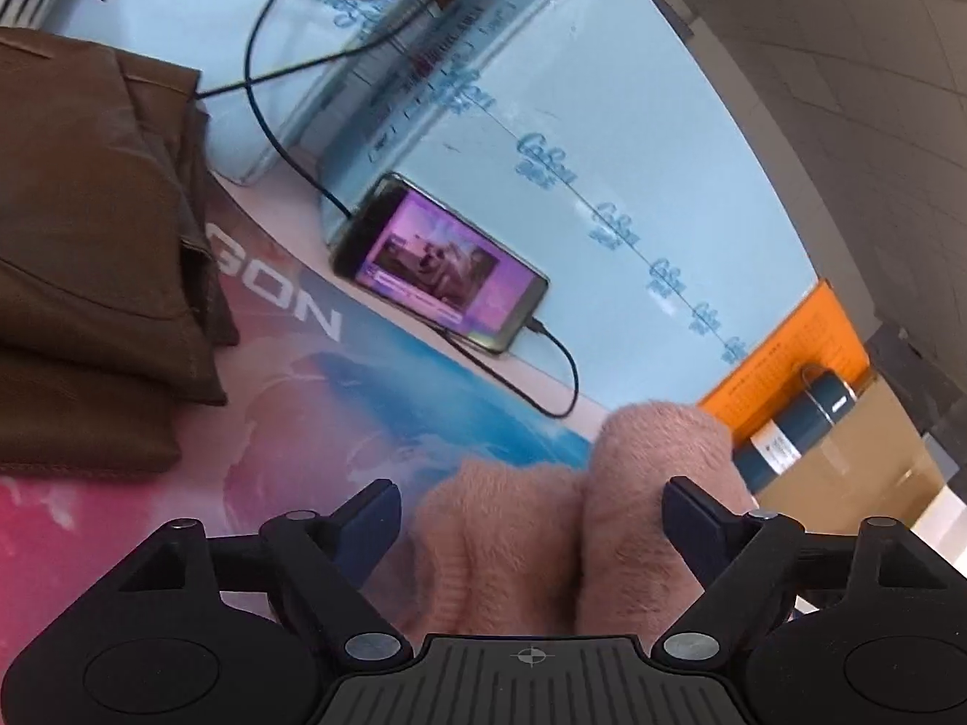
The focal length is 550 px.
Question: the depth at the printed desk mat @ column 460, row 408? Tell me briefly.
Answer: Depth: 0.315 meters.

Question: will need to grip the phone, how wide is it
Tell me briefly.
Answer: 0.074 meters wide.

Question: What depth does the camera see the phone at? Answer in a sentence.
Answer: It's roughly 0.364 meters from the lens.

